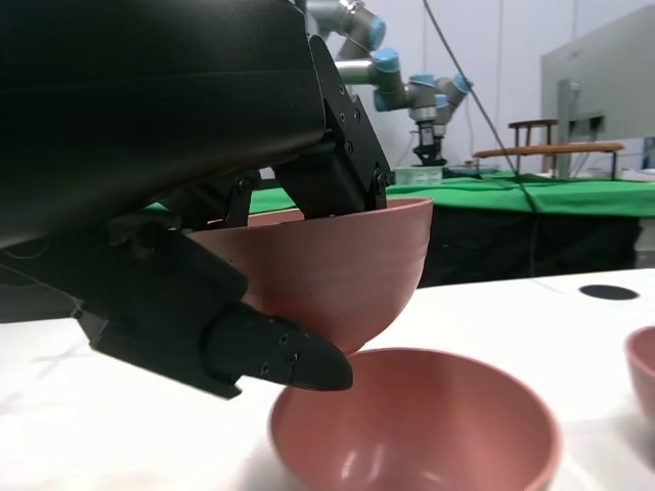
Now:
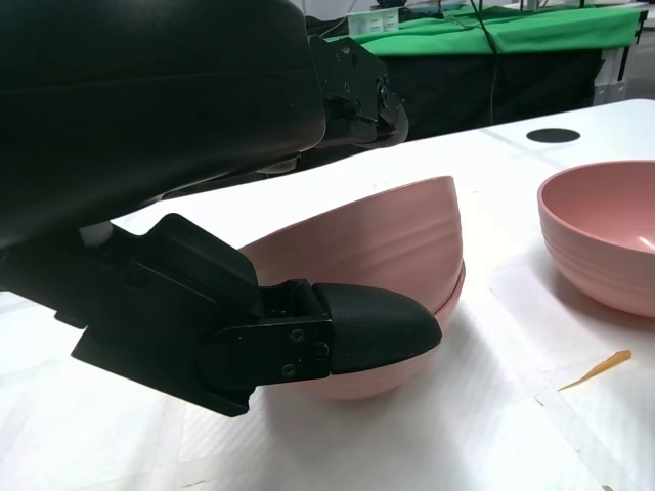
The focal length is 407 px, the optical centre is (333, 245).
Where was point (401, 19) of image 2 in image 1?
[444, 177]
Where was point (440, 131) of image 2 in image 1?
[481, 279]
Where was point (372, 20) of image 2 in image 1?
[418, 175]
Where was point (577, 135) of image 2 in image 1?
[636, 294]
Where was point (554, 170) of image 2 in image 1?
[618, 327]
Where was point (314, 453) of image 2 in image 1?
out of view
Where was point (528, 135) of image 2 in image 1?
[580, 289]
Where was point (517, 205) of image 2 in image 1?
[585, 359]
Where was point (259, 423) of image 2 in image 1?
out of view
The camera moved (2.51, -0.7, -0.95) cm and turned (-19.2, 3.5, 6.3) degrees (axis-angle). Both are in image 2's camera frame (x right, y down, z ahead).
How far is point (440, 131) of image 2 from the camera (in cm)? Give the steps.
Same point in image 1: (481, 279)
Lens distortion: small
Corrected for the turn = (481, 279) rotated by (19.2, -3.5, -6.3) degrees = (453, 126)
Parallax in x = 453 - 440 = 13 px
Pixels from centre = 453 - 333 = 120 px
Depth = (focal length * move right - pixels from centre * move ahead) / parallax = (407 * 2.51 - 120 * (-0.95)) / 13 = (1021.57 - (-114)) / 13 = 1135.57 / 13 = 87.4 cm
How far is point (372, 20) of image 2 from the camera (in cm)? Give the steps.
Same point in image 1: (418, 175)
Lens distortion: small
Corrected for the turn = (418, 175) rotated by (19.2, -3.5, -6.3) degrees = (384, 13)
Parallax in x = 384 - 372 = 12 px
Pixels from centre = 384 - 333 = 51 px
Depth = (focal length * move right - pixels from centre * move ahead) / parallax = (407 * 2.51 - 51 * (-0.95)) / 12 = (1021.57 - (-48.45)) / 12 = 1070.02 / 12 = 89.2 cm
